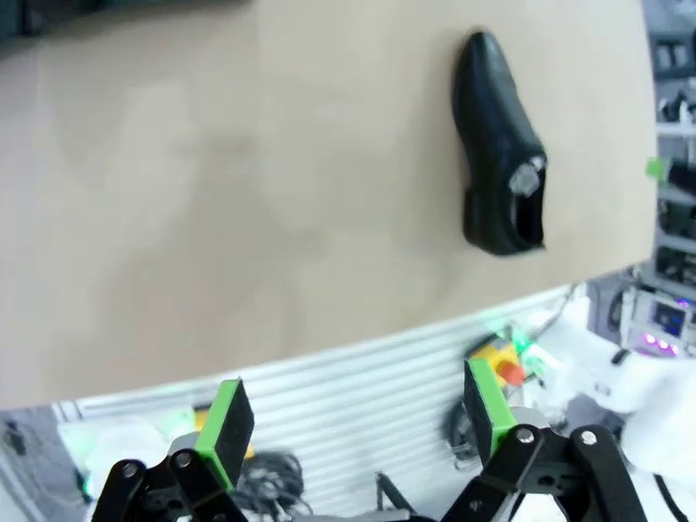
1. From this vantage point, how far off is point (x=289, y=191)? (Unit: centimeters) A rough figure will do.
Approximately 39cm.
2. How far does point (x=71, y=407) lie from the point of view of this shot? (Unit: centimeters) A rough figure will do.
Approximately 48cm.
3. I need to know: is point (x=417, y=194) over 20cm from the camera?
Yep.
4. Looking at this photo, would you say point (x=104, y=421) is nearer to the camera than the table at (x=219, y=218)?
Nope.
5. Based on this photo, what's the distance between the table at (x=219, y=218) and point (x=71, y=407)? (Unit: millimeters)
Approximately 419mm.
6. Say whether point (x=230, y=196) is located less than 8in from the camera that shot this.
Nope.
